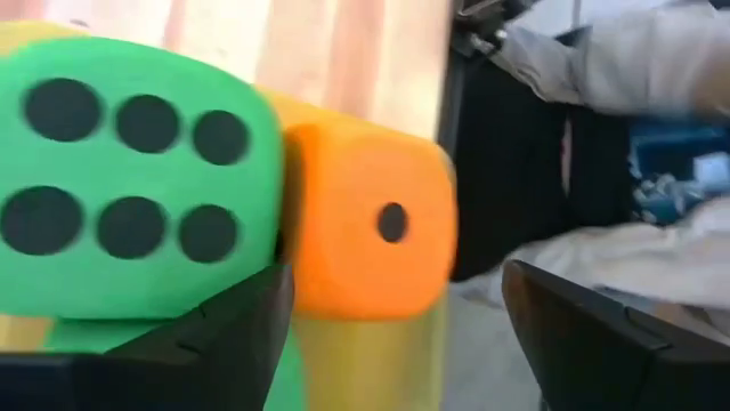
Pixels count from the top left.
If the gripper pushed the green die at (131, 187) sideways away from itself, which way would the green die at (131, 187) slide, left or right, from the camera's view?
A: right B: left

B

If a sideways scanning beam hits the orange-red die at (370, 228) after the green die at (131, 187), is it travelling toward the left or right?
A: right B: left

A

